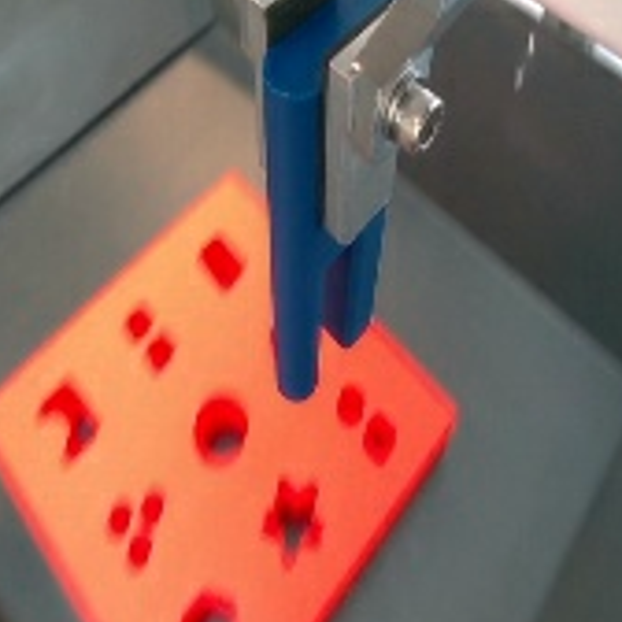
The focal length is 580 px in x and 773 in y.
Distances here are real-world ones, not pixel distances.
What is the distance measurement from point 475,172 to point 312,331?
352mm

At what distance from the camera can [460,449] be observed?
43.3 centimetres

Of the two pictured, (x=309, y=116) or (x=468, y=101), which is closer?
(x=309, y=116)

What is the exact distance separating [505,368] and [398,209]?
141 mm

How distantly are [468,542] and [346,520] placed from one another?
4.01 inches

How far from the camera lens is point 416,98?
111mm

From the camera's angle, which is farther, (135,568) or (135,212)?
(135,212)

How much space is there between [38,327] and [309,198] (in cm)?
39.4

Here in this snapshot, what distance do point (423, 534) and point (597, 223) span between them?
0.21 meters

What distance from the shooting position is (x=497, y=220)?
0.49 m

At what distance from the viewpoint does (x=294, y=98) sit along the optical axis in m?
0.12

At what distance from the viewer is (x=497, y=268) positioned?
0.50m

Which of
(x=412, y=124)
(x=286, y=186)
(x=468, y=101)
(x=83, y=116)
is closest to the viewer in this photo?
(x=412, y=124)

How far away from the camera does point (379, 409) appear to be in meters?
0.39

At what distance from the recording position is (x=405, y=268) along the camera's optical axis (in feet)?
1.63

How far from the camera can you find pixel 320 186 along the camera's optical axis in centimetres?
13.6

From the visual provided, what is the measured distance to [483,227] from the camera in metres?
0.50

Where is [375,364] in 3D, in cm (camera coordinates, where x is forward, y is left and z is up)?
(40.3, -4.5, -2.8)

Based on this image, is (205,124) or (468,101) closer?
(468,101)

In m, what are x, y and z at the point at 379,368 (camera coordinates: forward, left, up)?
(0.403, -0.047, -0.030)

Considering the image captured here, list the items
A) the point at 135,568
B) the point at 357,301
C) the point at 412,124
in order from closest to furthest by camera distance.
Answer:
the point at 412,124 < the point at 357,301 < the point at 135,568

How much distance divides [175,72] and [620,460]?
0.48 meters

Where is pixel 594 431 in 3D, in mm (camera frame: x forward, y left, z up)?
(443, -214, -68)
